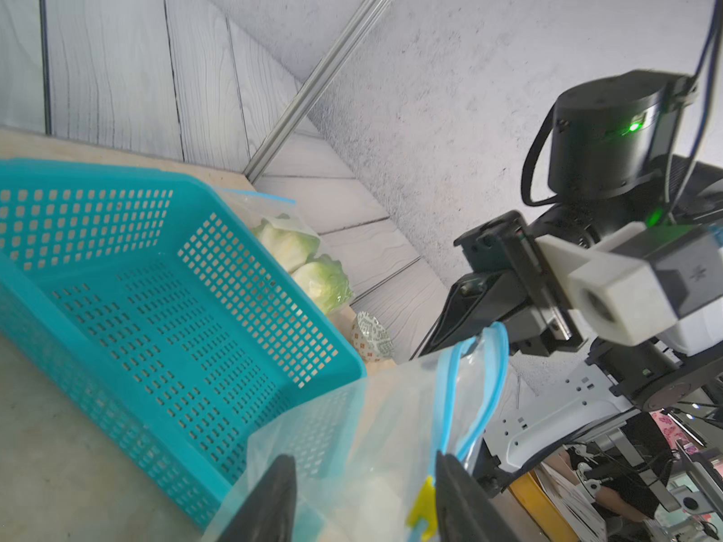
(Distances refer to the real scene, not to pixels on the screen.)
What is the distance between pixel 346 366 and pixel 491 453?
0.878ft

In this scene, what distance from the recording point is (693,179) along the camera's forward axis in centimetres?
22.6

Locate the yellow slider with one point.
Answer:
(421,506)

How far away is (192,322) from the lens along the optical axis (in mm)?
363

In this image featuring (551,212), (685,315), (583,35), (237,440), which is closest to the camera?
(685,315)

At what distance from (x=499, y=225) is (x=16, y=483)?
35.8 cm

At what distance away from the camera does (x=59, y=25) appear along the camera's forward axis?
1.148 feet

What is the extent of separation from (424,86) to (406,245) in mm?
332

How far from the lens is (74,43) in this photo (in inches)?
14.51

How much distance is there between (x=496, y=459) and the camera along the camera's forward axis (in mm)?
450

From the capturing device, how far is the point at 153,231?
0.355 meters

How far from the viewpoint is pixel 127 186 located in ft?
0.952

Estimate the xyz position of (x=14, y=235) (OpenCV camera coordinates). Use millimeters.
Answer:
(-263, -25, 227)

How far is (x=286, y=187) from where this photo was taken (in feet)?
2.630

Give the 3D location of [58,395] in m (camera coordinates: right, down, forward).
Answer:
(-0.245, 0.094, 0.236)

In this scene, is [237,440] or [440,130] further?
[440,130]

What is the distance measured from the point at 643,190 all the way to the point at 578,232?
0.060 metres

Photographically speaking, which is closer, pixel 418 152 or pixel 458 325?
pixel 458 325
